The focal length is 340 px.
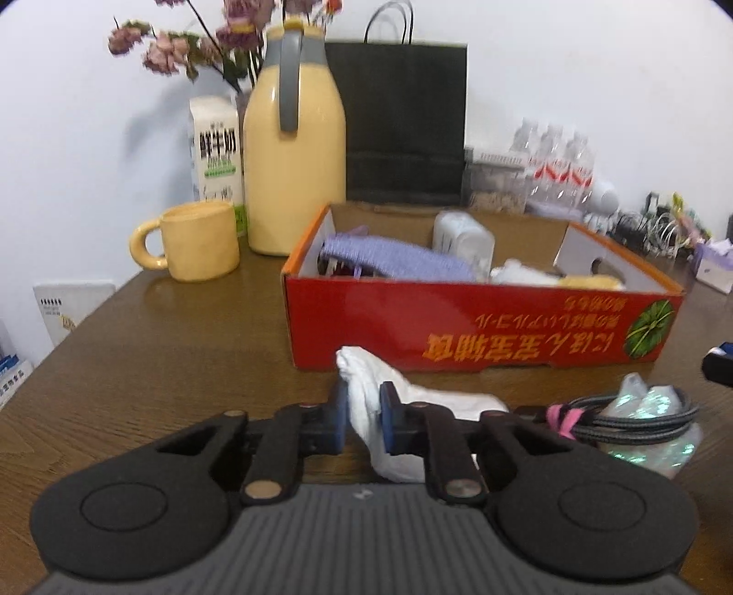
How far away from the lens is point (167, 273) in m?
0.38

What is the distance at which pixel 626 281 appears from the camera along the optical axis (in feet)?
0.91

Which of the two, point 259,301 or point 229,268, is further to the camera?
point 229,268

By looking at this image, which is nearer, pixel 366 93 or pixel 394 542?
pixel 394 542

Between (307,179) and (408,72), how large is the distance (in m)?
0.26

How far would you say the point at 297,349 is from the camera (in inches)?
8.62

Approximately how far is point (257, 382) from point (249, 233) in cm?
28.3

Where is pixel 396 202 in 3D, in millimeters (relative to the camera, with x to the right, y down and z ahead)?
(52, -169, 539)

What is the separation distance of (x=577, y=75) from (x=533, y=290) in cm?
67.7

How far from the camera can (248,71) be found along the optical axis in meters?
0.43

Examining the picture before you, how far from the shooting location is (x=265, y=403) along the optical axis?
0.20 metres

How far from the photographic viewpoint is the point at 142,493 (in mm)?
49

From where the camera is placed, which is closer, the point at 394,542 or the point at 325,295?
the point at 394,542

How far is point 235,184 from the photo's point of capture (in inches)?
18.98

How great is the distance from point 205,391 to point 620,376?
0.31 m

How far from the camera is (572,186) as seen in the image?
1.876 feet

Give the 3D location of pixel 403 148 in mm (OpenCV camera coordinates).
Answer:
(62, -252, 502)

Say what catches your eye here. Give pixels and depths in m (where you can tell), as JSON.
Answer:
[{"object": "white cloth", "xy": [367, 398]}, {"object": "table", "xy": [183, 348], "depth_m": 0.248}, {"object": "red box", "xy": [481, 321], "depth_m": 0.205}]
